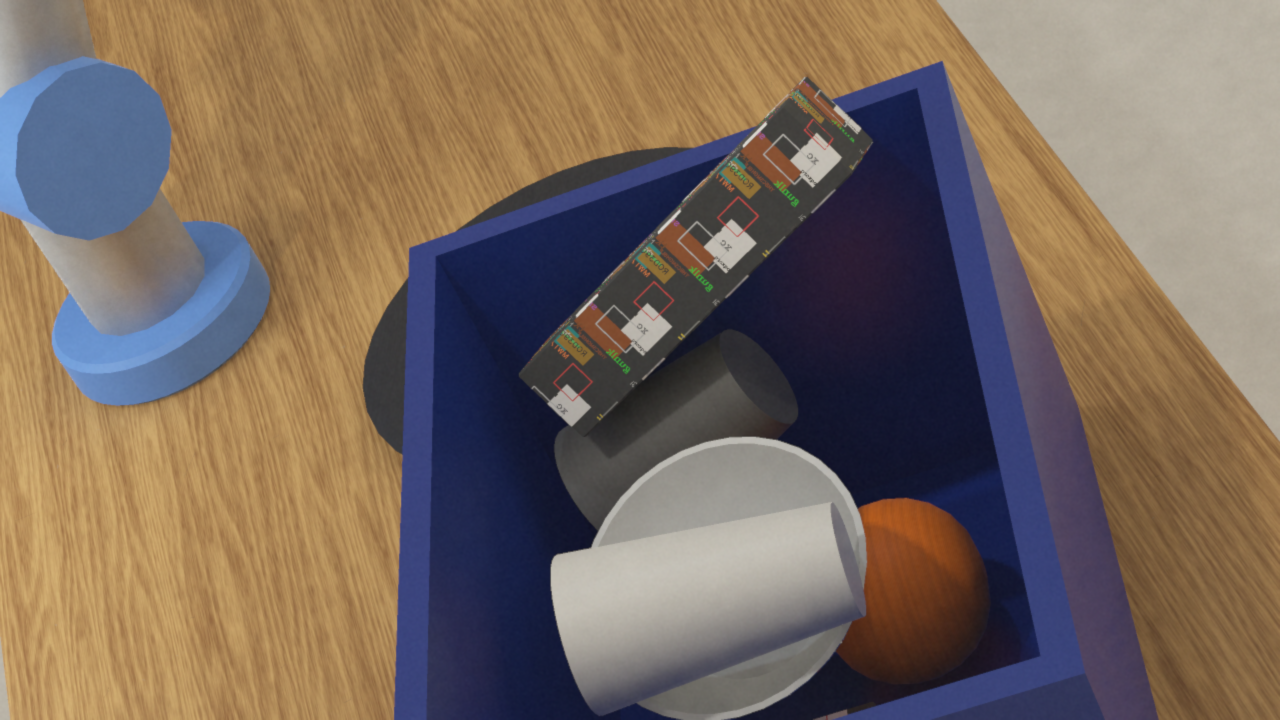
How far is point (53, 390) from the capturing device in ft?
5.717

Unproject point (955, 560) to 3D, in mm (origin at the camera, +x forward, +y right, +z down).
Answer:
(1238, 139, 88)

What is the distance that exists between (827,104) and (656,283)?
0.353 ft

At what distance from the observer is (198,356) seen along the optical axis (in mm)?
1676

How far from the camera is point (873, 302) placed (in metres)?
1.316

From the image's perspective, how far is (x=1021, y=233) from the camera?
1.496 metres

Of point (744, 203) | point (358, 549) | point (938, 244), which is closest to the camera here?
point (744, 203)

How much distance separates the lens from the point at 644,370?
1.240 m

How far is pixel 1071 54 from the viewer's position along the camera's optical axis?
9.803ft

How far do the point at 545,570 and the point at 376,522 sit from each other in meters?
0.250

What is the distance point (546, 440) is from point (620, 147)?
0.380 meters

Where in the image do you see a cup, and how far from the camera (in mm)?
(676, 419), 1265 mm

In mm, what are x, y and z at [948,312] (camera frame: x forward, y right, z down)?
(1322, 145, -22)

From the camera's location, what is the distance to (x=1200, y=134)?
9.211 ft

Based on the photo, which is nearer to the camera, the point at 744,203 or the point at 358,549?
the point at 744,203

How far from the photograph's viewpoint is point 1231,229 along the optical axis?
2685 millimetres

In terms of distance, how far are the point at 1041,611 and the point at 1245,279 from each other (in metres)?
1.705

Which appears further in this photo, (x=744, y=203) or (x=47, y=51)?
(x=47, y=51)
